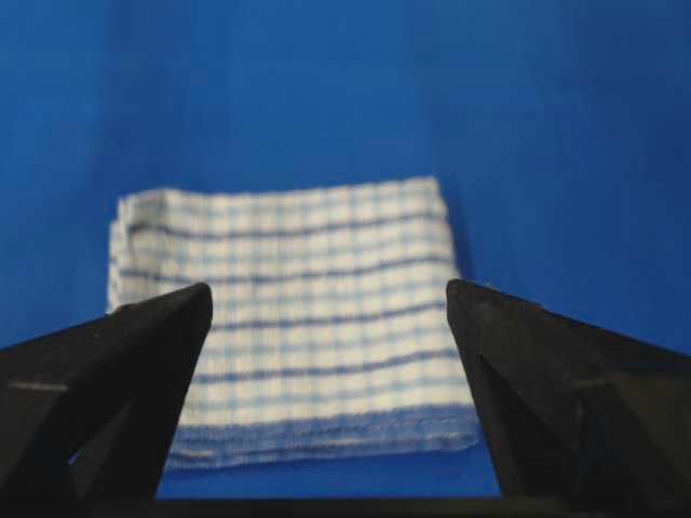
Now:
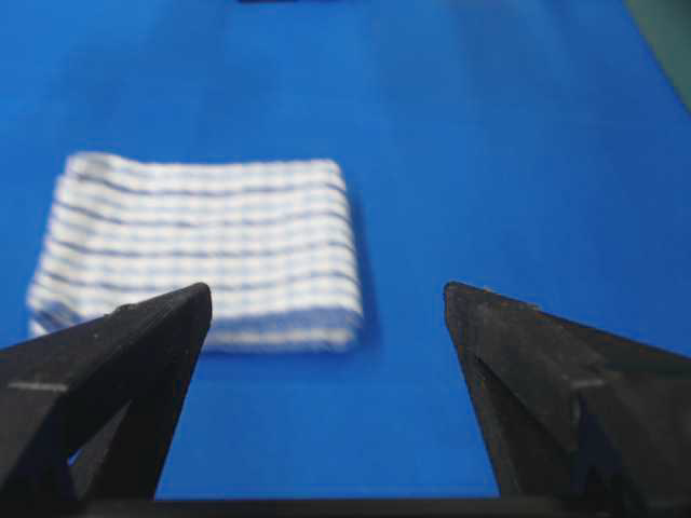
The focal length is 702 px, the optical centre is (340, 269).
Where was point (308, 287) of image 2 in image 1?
[416, 372]
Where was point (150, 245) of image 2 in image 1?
[223, 312]
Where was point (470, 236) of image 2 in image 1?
[602, 271]
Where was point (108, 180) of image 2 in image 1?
[166, 225]
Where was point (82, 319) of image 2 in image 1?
hidden
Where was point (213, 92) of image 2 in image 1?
[275, 72]
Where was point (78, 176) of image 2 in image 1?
[130, 227]
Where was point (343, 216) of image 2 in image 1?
[449, 259]
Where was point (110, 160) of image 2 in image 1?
[167, 195]
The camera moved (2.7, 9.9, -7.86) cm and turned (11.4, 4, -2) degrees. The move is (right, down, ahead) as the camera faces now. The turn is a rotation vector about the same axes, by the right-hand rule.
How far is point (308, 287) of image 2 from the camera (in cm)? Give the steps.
In image 1: (416, 372)
Lens distortion: small
With the camera's turn undone = (416, 372) rotated by (-11.4, -4, 2) degrees = (363, 522)
Parallax in y = 522 - 287 = 235 px
Pixels from centre = 522 - 269 = 253 px
Depth = (focal length * move down - pixels from centre * move ahead) / parallax = (702 * 9.9 - 253 * (-7.86)) / 235 = (6949.8 - (-1988.58)) / 235 = 8938.38 / 235 = 38.0 cm
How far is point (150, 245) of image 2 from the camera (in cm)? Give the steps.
In image 1: (223, 312)
Lens distortion: small
With the camera's turn undone = (223, 312) rotated by (-11.4, -4, 2) degrees = (163, 452)
Parallax in y = 452 - 245 = 207 px
Pixels from centre = 452 - 269 = 183 px
Depth = (focal length * move down - pixels from centre * move ahead) / parallax = (702 * 9.9 - 183 * (-7.86)) / 207 = (6949.8 - (-1438.38)) / 207 = 8388.18 / 207 = 40.5 cm
